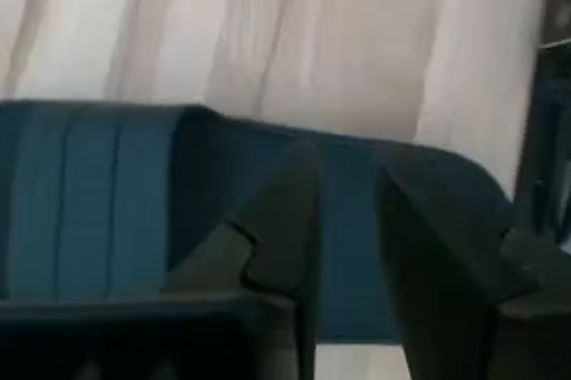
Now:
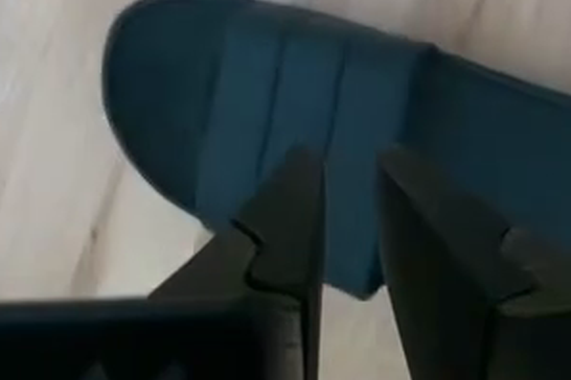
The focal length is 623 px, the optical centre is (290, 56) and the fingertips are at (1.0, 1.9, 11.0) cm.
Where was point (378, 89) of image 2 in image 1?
[149, 149]
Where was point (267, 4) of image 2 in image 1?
[71, 103]
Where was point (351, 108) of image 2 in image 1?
[129, 172]
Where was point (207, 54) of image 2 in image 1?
[10, 153]
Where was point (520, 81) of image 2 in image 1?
[298, 130]
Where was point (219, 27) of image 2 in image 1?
[18, 126]
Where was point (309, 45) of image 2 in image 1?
[90, 125]
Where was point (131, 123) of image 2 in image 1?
out of view
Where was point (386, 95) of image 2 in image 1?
[156, 153]
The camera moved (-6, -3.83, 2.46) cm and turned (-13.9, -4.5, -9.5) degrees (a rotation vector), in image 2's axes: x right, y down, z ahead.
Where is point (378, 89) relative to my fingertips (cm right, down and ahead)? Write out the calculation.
Match in image 1: (149, 149)
Lens distortion: small
With the camera's turn undone = (149, 149) rotated by (13.9, 4.5, 9.5) degrees = (199, -23)
Parallax in x = 199 - 378 = -179 px
Pixels from centre = 199 - 290 = -91 px
Depth = (focal length × move right - pixels from centre × move ahead) / parallax = (623 × (-6) - (-91) × 2.46) / (-179) = (-3738 - (-223.86)) / (-179) = -3514.14 / (-179) = 19.6 cm
Right of the camera = (x - centre x) × depth / focal length = (378 - 290) × 19.6 / 623 = 2.8 cm
Down from the camera = (y - centre y) × depth / focal length = (89 - 56) × 19.6 / 623 = 1.0 cm
Offset = (right, down, depth) - fingertips = (2.8, 1.0, 19.6) - (1.0, 1.9, 11.0) = (1.8, -0.9, 8.6) cm
Between the fingers? no
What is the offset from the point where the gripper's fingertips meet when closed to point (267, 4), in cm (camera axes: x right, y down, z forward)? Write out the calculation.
Match in image 1: (71, 103)
Lens distortion: small
With the camera's turn undone = (71, 103) rotated by (13.9, 4.5, 9.5) degrees = (129, -81)
Parallax in x = 129 - 267 = -138 px
Pixels from centre = 129 - 290 = -161 px
Depth = (focal length × move right - pixels from centre × move ahead) / parallax = (623 × (-6) - (-161) × 2.46) / (-138) = (-3738 - (-396.06)) / (-138) = -3341.94 / (-138) = 24.2 cm
Right of the camera = (x - centre x) × depth / focal length = (267 - 290) × 24.2 / 623 = -0.9 cm
Down from the camera = (y - centre y) × depth / focal length = (4 - 56) × 24.2 / 623 = -2.0 cm
Offset = (right, down, depth) - fingertips = (-0.9, -2.0, 24.2) - (1.0, 1.9, 11.0) = (-1.9, -3.9, 13.2) cm
Between the fingers? no
